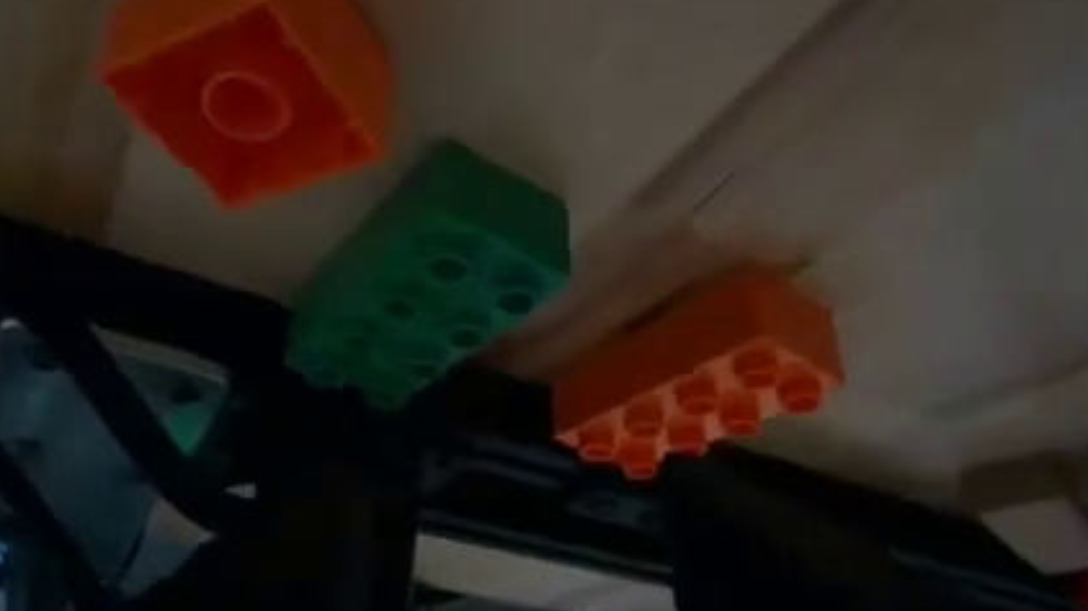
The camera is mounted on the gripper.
If this photo were printed on thin paper and viewed through the back against a light, would the green block at (449, 266) appear to the left or right of the orange block at (248, 70)?
1) left
2) right
-> 1)
If y coordinates were measured upward from the bottom edge of the photo, which of the green block at (449, 266) or the orange block at (248, 70) would have the larger y?
1) the orange block
2) the green block
-> 1)
If someone viewed this photo upside down, would the orange block at (248, 70) look lower than the green block at (449, 266) to them?
1) no
2) yes
-> 2)
If the wrist rolled 180 degrees so the camera is upside down, would the orange block at (248, 70) show up to the left or right of the green block at (449, 266)?
1) left
2) right
-> 2)
